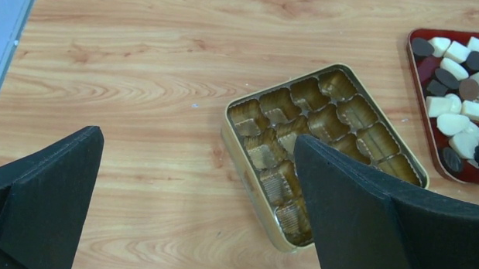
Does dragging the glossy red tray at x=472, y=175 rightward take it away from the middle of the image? yes
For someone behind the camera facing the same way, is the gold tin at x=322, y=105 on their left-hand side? no
